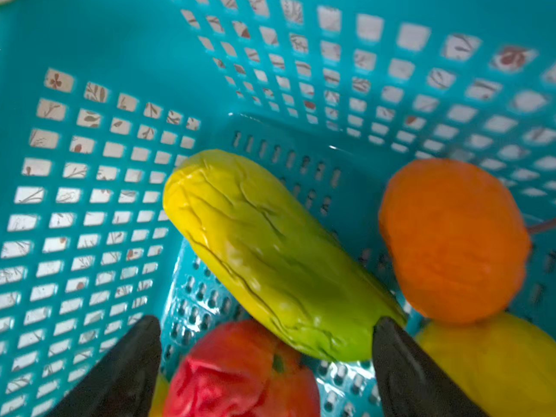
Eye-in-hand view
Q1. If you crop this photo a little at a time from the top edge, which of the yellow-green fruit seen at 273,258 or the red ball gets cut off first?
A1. The yellow-green fruit.

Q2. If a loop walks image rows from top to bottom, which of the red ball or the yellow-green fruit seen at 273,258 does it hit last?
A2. The red ball.

